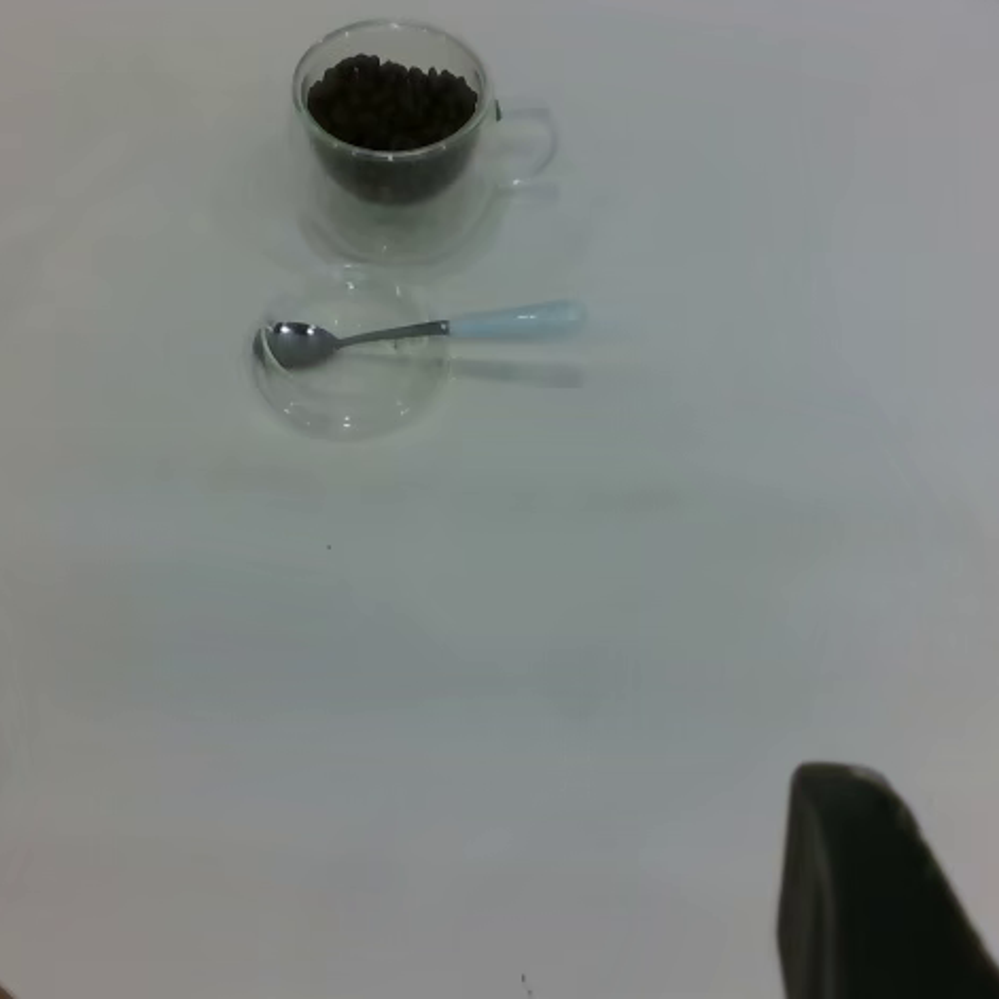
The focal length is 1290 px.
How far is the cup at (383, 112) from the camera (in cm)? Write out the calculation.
Physical size ≈ 11.1 cm
Edge pixels: (321, 39), (477, 223)
Size in pixels = √((477 - 321)² + (223 - 39)²) = 241 px
Distance from the camera = focal length × physical size / size in pixels = 1290 × 11.1 / 241 = 59.4 cm
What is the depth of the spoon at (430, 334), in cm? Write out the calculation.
Physical size ≈ 15.1 cm
Edge pixels: (253, 347), (581, 324)
Size in pixels = √((581 - 253)² + (347 - 324)²) = 329 px
Distance from the camera = focal length × physical size / size in pixels = 1290 × 15.1 / 329 = 59.2 cm
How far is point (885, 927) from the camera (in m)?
0.09
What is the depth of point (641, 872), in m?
0.47
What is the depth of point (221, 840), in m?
0.47
